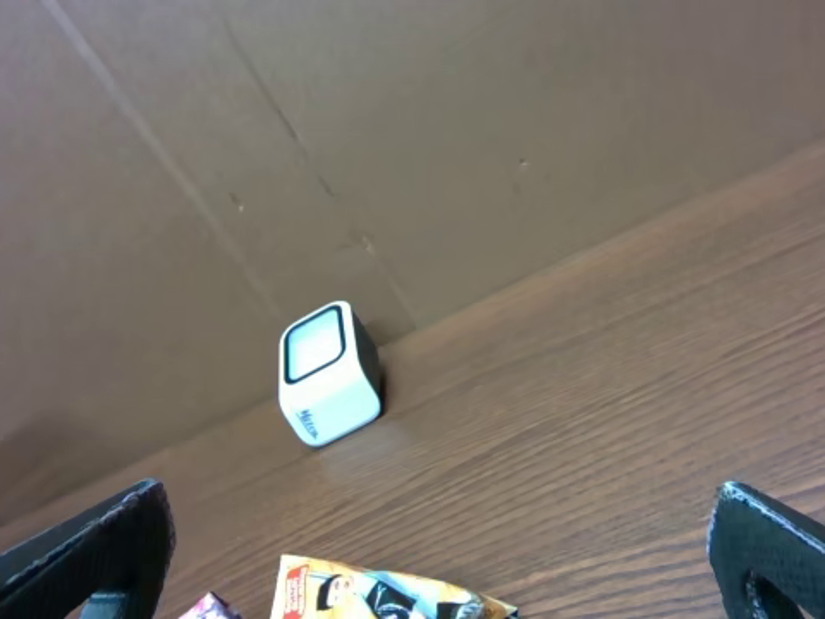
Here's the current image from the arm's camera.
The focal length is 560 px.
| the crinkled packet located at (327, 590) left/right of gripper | Left. |
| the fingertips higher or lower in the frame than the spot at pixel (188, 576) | Higher. |
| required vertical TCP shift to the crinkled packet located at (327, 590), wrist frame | Down 178 mm. |
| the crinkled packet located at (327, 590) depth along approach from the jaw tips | 125 mm. |
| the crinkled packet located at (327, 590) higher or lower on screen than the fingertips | Lower. |
